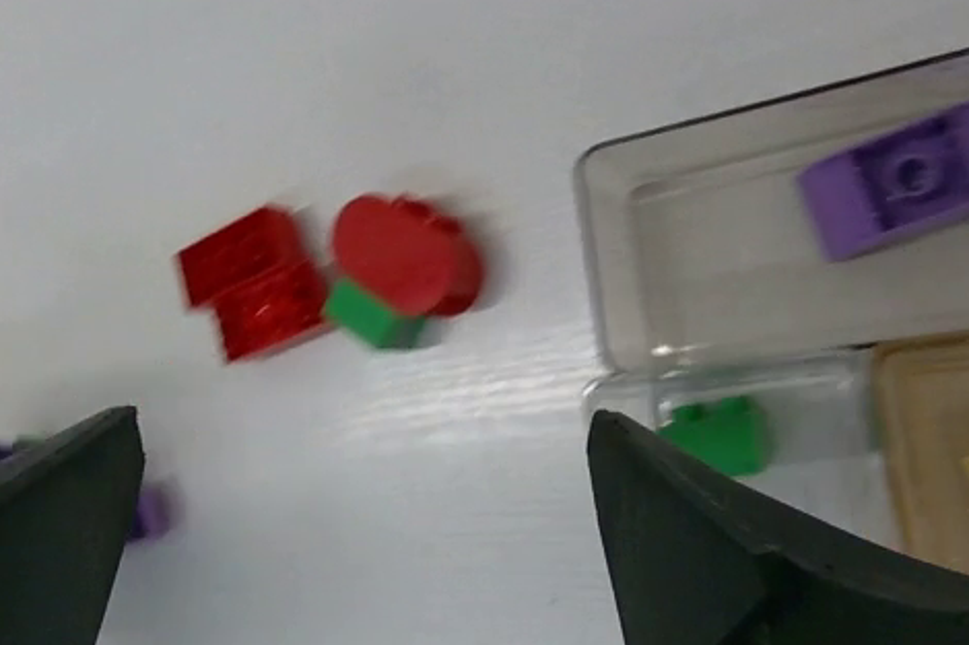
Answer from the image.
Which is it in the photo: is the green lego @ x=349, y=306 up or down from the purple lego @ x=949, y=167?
down
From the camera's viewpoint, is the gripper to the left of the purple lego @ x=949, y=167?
Yes.
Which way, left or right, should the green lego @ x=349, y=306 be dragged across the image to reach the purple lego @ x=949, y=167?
right
